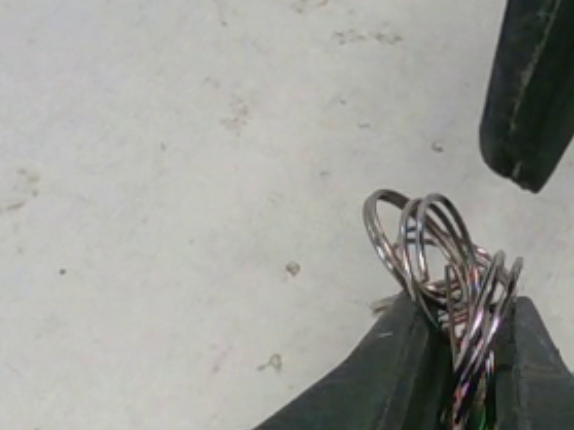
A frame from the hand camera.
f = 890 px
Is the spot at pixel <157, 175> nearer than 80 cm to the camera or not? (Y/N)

Y

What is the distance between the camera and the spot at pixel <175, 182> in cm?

35.7 cm

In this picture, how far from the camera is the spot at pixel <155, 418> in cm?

30.2 cm

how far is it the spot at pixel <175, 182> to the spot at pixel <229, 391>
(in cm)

9.1 cm

